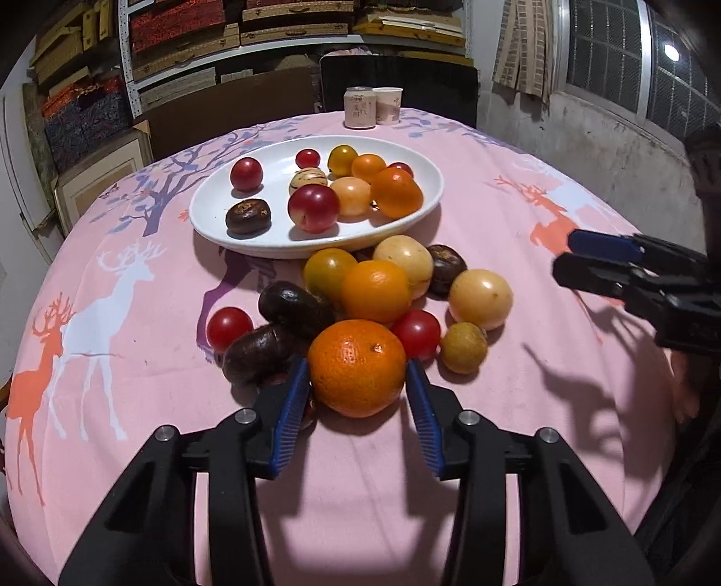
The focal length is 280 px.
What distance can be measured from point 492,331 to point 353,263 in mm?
99

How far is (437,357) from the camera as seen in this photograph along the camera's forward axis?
154mm

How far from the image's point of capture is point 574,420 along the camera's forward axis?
4.47 inches

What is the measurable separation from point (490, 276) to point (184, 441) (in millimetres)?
167

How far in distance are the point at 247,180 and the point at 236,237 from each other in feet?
0.294

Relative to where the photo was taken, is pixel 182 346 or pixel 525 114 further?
pixel 525 114

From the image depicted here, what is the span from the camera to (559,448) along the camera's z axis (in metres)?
0.056

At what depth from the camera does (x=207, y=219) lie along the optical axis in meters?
0.228

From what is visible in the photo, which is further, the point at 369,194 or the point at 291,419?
the point at 369,194

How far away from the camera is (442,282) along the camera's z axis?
0.584 feet

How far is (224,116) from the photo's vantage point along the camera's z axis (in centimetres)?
99.2

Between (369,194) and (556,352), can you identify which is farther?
(369,194)

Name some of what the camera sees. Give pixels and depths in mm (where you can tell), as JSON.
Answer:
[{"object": "dark brown wrinkled fruit", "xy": [256, 355], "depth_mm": 121}, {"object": "wide white oval plate", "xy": [216, 225]}]

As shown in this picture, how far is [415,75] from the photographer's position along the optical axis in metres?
1.114

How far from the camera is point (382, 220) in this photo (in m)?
0.236

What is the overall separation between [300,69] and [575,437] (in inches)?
59.79

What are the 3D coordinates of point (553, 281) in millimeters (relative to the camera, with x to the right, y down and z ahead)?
(161, -13, 187)

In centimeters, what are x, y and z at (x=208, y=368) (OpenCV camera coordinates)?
(-9.2, 4.4, 15.0)
